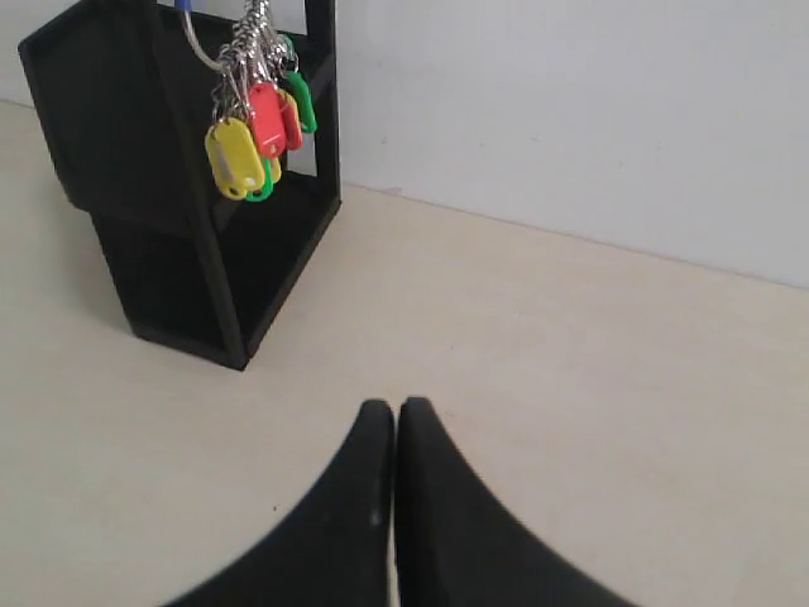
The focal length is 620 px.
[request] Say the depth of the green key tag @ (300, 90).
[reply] 0.426 m
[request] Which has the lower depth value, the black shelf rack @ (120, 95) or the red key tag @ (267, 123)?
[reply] The red key tag
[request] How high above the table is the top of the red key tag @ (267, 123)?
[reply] 0.243 m
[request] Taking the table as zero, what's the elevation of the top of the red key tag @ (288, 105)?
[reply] 0.225 m
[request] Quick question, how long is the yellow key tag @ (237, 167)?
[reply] 0.047 m
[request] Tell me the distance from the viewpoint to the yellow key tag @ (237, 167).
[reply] 0.385 m
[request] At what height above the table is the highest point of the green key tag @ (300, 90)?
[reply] 0.225 m
